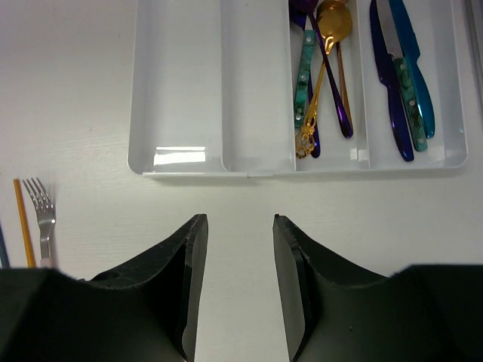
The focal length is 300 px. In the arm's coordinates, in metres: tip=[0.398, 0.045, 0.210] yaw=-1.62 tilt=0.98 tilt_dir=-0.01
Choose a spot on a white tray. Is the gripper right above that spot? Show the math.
White tray: pixel (181, 83)
Going straight down, the gripper lands at: (252, 218)
Gap right in the picture ~ -0.088 m
Gap up in the picture ~ 0.169 m
Picture right, in the arm's axes = (cos(yaw), sin(yaw)) = (cos(-1.62), sin(-1.62)) = (-0.049, -0.999)
Picture up, in the arm's axes = (-sin(yaw), cos(yaw)) = (0.999, -0.049)
Move = gap right * picture right + gap up * picture up = -0.088 * (-0.049, -0.999) + 0.169 * (0.999, -0.049) = (0.173, 0.080) m
Target = tip + move = (0.398, 0.045) + (0.173, 0.080) = (0.571, 0.125) m
Length of the move = sqrt(0.173**2 + 0.080**2) = 0.191 m
Lined up (within 0.02 m)? 0.191 >= 0.02, so no
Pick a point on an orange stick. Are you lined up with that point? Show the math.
Orange stick: pixel (23, 222)
Going straight down, the gripper lands at: (252, 218)
Gap right in the picture ~ -0.290 m
Gap up in the picture ~ -0.005 m
Picture right, in the arm's axes = (cos(yaw), sin(yaw)) = (cos(-1.62), sin(-1.62)) = (-0.049, -0.999)
Picture up, in the arm's axes = (-sin(yaw), cos(yaw)) = (0.999, -0.049)
Move = gap right * picture right + gap up * picture up = -0.290 * (-0.049, -0.999) + (-0.005) * (0.999, -0.049) = (0.009, 0.290) m
Target = tip + move = (0.398, 0.045) + (0.009, 0.290) = (0.407, 0.335) m
Length of the move = sqrt(0.009**2 + 0.290**2) = 0.290 m
Lined up (within 0.02 m)? 0.290 >= 0.02, so no
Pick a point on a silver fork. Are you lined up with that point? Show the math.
Silver fork: pixel (41, 215)
Going straight down, the gripper lands at: (252, 218)
Gap right in the picture ~ -0.266 m
Gap up in the picture ~ 0.004 m
Picture right, in the arm's axes = (cos(yaw), sin(yaw)) = (cos(-1.62), sin(-1.62)) = (-0.049, -0.999)
Picture up, in the arm's axes = (-sin(yaw), cos(yaw)) = (0.999, -0.049)
Move = gap right * picture right + gap up * picture up = -0.266 * (-0.049, -0.999) + 0.004 * (0.999, -0.049) = (0.017, 0.266) m
Target = tip + move = (0.398, 0.045) + (0.017, 0.266) = (0.415, 0.311) m
Length of the move = sqrt(0.017**2 + 0.266**2) = 0.267 m
Lined up (within 0.02 m)? 0.267 >= 0.02, so no
